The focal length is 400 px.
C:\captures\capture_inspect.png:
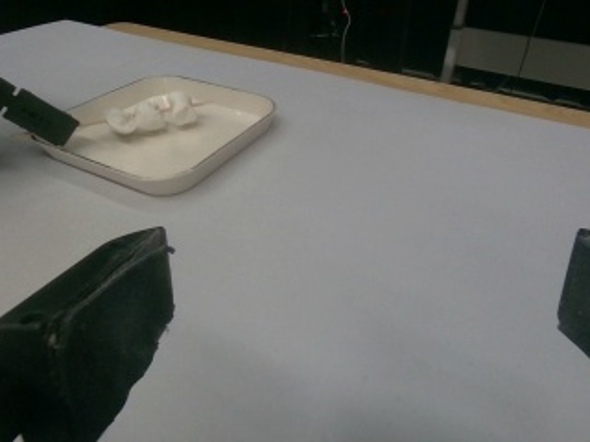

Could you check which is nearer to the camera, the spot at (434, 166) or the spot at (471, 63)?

spot at (434, 166)

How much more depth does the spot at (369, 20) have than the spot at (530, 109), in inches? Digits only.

51.6

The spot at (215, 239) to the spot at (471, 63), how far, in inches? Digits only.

65.9

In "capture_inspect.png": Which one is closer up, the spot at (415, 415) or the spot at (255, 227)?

spot at (415, 415)

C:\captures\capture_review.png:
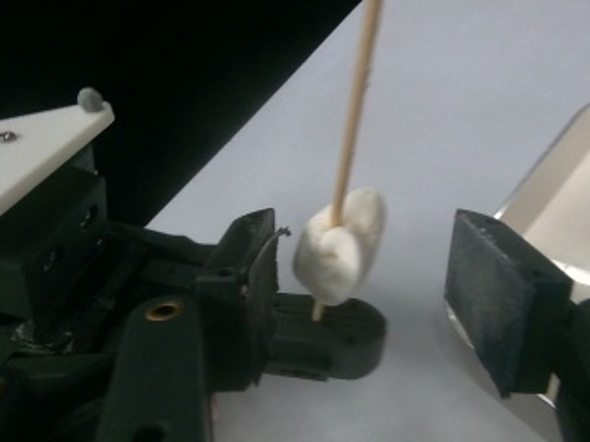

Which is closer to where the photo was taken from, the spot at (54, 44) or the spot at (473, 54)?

spot at (473, 54)

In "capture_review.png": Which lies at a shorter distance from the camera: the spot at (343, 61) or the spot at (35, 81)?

spot at (343, 61)

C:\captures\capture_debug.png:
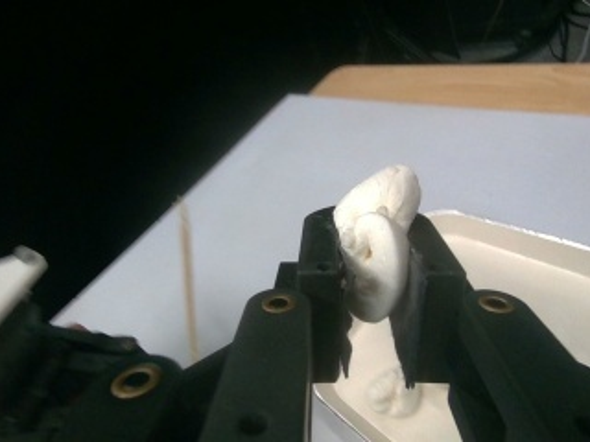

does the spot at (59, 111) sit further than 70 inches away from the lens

No

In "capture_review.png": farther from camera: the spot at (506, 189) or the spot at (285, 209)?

spot at (285, 209)

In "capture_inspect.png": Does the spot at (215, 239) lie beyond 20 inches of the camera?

No

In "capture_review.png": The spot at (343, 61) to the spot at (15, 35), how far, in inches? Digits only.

25.6

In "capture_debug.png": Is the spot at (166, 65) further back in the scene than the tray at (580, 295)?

Yes

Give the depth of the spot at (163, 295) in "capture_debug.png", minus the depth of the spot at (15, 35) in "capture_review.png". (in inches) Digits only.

-13.0

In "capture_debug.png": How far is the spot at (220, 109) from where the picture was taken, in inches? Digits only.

45.4

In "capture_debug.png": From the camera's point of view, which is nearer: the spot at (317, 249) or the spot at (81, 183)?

spot at (317, 249)

